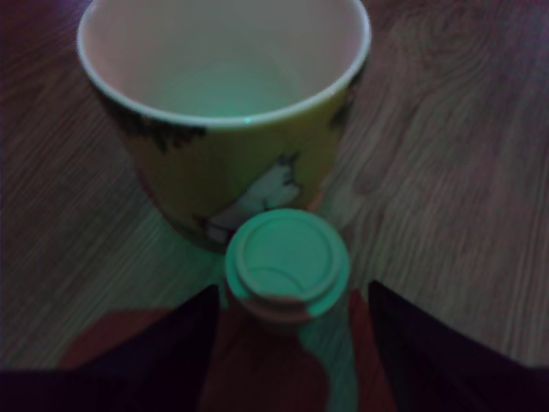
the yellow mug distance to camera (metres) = 0.173
